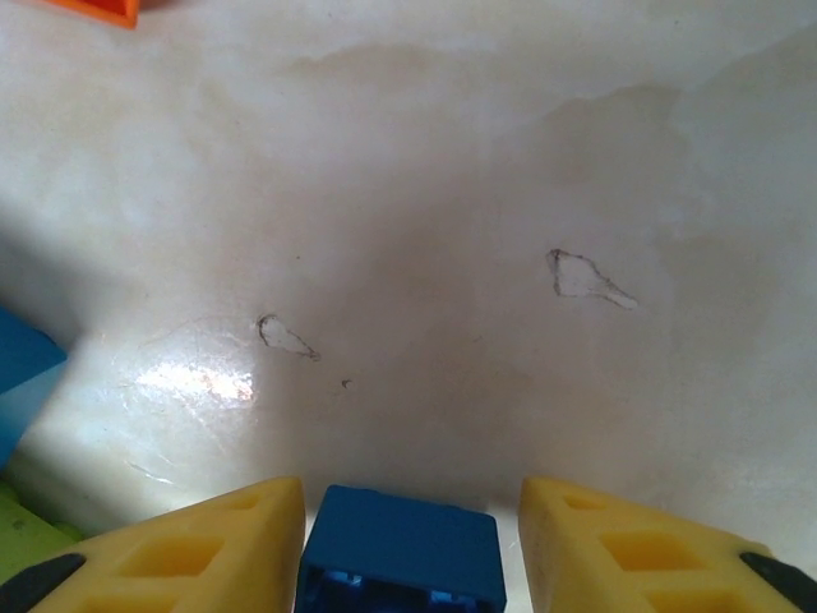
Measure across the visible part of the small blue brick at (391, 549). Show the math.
Physical size ≈ 3.2 cm
Opposite edges: (305, 549), (499, 549)
Size in the image = 499 - 305 = 194 px
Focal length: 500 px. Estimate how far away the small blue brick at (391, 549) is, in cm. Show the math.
Distance from the camera = focal length · physical size / size in the image = 500 · 3.2 / 194 = 8.2 cm
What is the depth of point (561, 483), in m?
0.086
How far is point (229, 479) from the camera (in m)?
0.099
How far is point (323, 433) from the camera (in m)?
0.094
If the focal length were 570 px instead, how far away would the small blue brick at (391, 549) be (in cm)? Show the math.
Distance from the camera = focal length · physical size / size in the image = 570 · 3.2 / 194 = 9.4 cm
